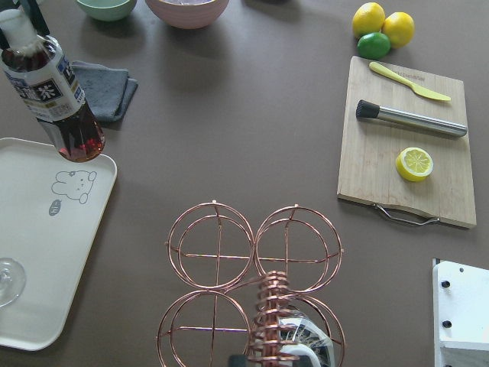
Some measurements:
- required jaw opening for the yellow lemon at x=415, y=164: 0.060 metres
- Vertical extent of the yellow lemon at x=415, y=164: 0.038 metres
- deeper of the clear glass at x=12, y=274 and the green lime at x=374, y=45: the green lime
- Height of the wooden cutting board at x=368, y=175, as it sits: 0.017 metres
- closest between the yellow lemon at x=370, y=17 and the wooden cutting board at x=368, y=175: the wooden cutting board
